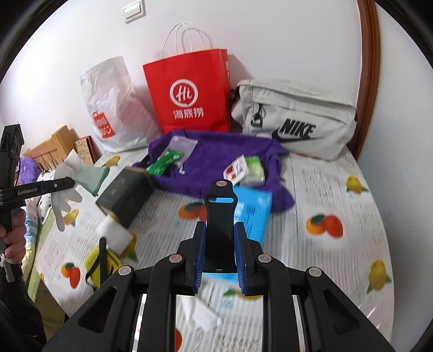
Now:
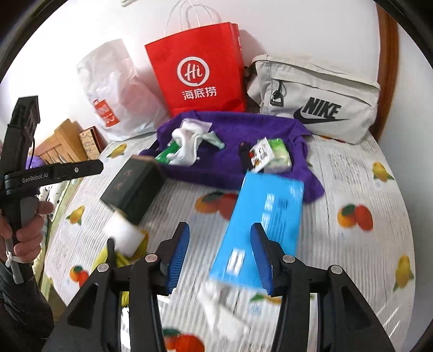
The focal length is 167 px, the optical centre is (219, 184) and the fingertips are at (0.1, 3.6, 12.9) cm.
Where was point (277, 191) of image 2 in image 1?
[247, 200]
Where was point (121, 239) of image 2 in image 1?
[112, 239]
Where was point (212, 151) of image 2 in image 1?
[196, 166]
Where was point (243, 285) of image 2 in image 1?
[218, 281]
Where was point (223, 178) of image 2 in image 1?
[205, 189]
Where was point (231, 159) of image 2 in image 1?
[212, 173]
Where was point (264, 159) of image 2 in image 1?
[240, 174]
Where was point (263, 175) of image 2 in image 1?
[237, 187]
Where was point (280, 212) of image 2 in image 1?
[248, 217]
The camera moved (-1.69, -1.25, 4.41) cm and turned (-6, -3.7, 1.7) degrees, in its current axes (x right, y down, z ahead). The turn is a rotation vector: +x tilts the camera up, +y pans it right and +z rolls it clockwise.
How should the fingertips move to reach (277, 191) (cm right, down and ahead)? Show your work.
Same point in image 1: (247, 200)
Lens distortion: too large to triangulate
Estimated depth ≈ 21.0 cm
Right of the camera ≈ 7.6 cm
Down from the camera ≈ 0.9 cm
Offset = (right, down, depth) - fingertips = (7.6, 0.9, 21.0) - (0.1, 3.6, 12.9) = (7.5, -2.7, 8.1) cm
Would closing now pinch that exact spot? no
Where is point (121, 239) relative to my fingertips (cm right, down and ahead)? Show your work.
Same point in image 1: (112, 239)
Lens distortion: too large to triangulate
Estimated depth ≈ 23.4 cm
Right of the camera ≈ -16.5 cm
Down from the camera ≈ 9.2 cm
Offset = (right, down, depth) - fingertips = (-16.5, 9.2, 23.4) - (0.1, 3.6, 12.9) = (-16.6, 5.6, 10.5) cm
Would closing now pinch that exact spot? no
